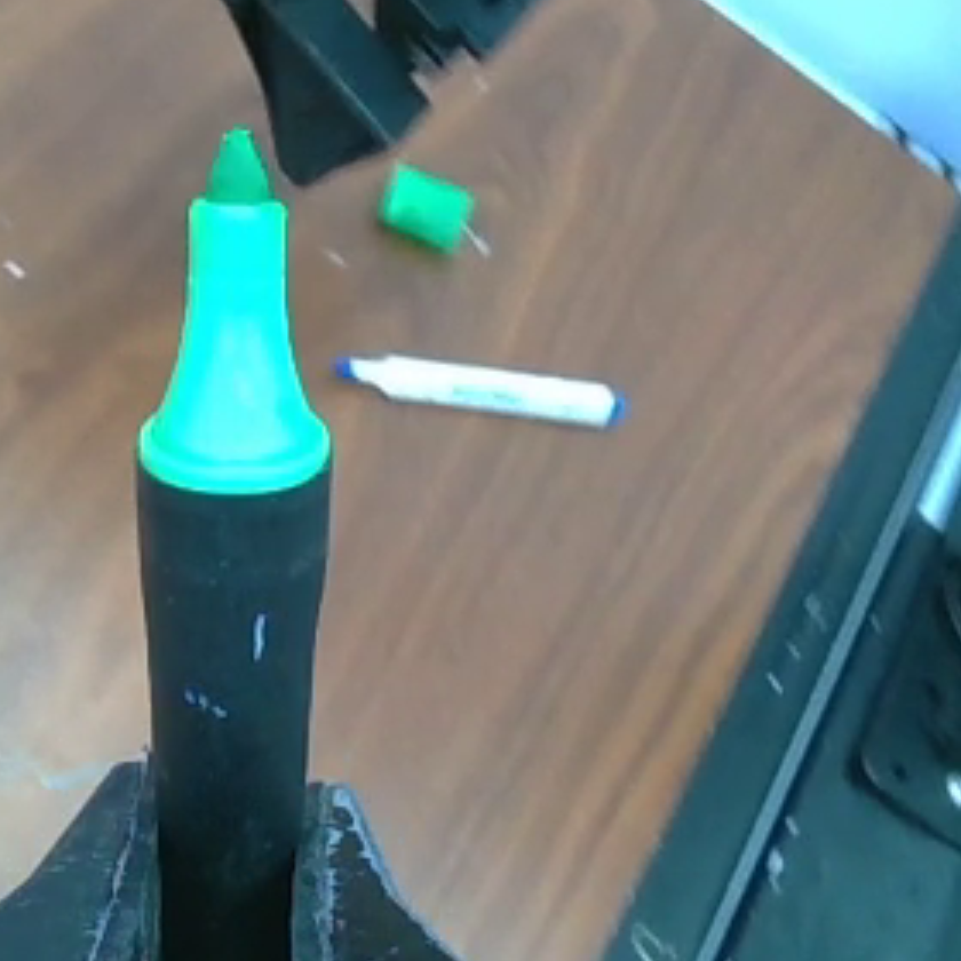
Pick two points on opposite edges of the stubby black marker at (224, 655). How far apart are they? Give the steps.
Actual span ≈ 1.4 cm
Edges: (149, 658), (314, 652)
Span in pixels = √((314 - 149)² + (658 - 652)²) = 165 px
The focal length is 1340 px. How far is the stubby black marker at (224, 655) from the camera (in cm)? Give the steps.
Distance from the camera = focal length · actual span / span in pixels = 1340 · 1.4 / 165 = 11.4 cm
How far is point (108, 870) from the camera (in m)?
0.112
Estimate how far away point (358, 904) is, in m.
0.106
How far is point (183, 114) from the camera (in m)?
0.506
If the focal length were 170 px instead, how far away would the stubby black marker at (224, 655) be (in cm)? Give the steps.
Distance from the camera = focal length · actual span / span in pixels = 170 · 1.4 / 165 = 1.4 cm
